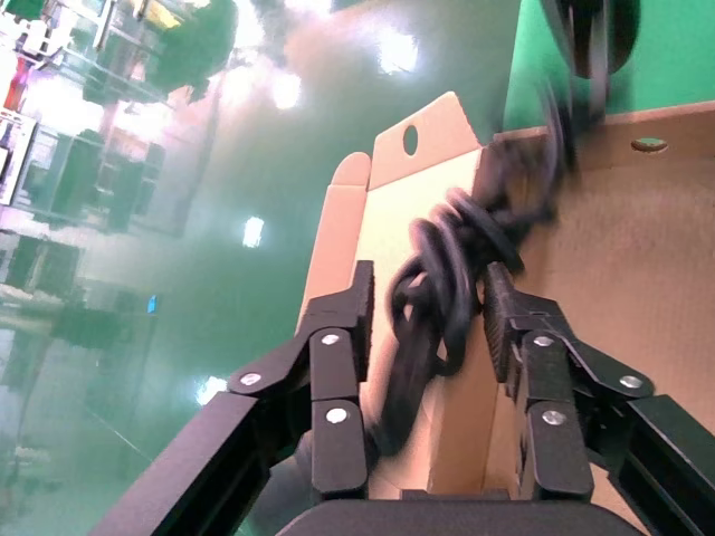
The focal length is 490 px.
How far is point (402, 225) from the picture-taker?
1.336 ft

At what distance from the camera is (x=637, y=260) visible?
0.867ft

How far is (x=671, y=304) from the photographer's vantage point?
0.25m

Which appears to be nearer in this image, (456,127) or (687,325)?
(687,325)

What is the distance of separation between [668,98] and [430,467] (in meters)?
0.27

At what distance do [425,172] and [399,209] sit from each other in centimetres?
4.2

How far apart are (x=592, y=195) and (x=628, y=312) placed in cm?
7.8

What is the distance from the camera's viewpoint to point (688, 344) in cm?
23.6

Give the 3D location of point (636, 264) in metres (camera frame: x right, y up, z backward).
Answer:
(0.159, 0.002, -0.264)

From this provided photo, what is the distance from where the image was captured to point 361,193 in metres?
0.50

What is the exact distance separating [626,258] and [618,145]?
6.6cm

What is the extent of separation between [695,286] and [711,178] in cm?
6.0

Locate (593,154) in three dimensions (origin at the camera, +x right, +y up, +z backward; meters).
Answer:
(0.144, 0.069, -0.285)

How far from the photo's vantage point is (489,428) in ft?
1.03

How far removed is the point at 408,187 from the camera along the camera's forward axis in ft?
1.36

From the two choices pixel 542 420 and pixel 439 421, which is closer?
pixel 542 420

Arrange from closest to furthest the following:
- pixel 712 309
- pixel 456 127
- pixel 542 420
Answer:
pixel 542 420, pixel 712 309, pixel 456 127

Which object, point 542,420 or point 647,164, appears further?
point 647,164

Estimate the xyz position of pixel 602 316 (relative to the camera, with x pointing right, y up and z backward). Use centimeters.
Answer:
(14.3, -2.8, -27.2)

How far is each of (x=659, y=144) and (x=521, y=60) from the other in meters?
0.16

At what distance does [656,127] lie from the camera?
24.4 cm

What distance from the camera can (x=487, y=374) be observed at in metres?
0.32

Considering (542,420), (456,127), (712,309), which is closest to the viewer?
(542,420)
